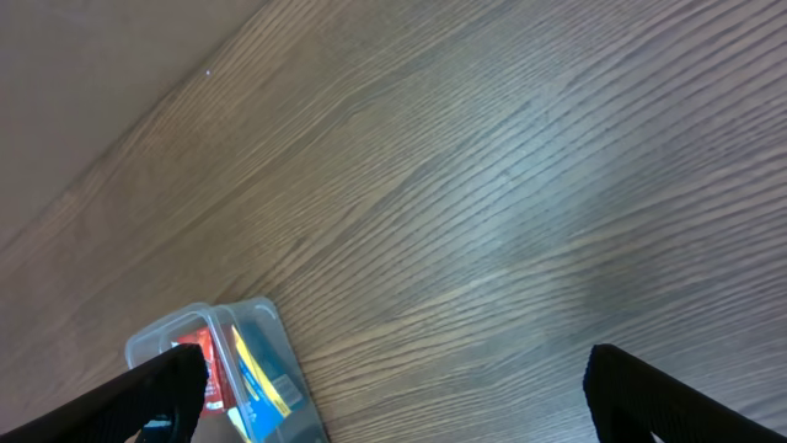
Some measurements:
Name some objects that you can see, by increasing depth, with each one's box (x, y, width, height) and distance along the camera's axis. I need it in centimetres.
blue packet: [232, 322, 74, 117], 42.1 cm
clear plastic container: [125, 298, 203, 145], 44.9 cm

